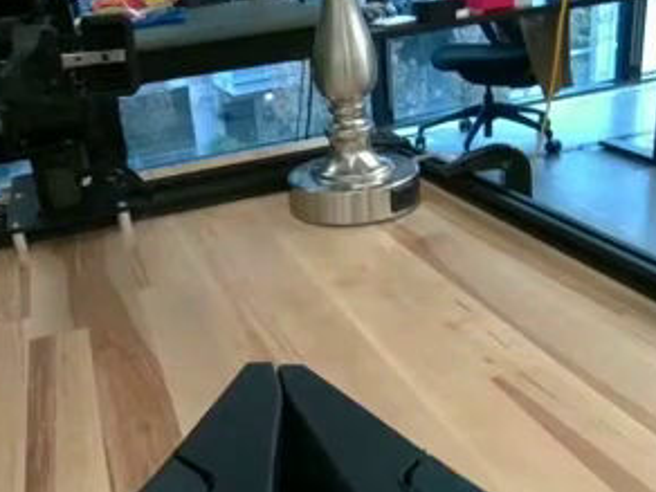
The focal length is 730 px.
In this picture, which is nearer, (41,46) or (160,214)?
(41,46)

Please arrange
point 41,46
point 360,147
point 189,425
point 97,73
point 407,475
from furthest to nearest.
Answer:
point 360,147 → point 97,73 → point 41,46 → point 189,425 → point 407,475

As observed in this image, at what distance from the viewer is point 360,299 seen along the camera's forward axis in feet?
1.78

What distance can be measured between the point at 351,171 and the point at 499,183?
143 millimetres

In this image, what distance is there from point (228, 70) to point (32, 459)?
79.4cm

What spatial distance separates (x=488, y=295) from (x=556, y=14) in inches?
100.87

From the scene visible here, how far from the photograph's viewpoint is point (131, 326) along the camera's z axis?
1.722 feet

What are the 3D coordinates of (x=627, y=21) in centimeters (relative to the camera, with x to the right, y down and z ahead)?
(161.2, -122.8, 433.9)

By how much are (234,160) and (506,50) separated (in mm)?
2713

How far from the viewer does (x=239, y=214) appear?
732mm

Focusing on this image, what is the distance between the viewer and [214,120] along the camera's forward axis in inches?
133.53

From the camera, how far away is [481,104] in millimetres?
3789

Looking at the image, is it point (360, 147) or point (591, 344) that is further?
point (360, 147)

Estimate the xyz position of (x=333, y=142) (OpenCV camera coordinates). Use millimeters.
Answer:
(2, -98, 709)

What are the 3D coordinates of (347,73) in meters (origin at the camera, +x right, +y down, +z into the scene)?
(0.014, -0.153, 0.666)

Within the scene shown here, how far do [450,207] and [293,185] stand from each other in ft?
0.49

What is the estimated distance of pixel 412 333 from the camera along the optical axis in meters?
0.50

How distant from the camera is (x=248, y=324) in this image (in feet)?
1.70

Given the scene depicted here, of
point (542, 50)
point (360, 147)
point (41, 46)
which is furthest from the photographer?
point (542, 50)

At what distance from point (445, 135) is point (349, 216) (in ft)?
10.35

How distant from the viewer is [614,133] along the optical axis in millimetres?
3841

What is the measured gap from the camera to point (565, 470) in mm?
367

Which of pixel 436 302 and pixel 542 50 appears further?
pixel 542 50
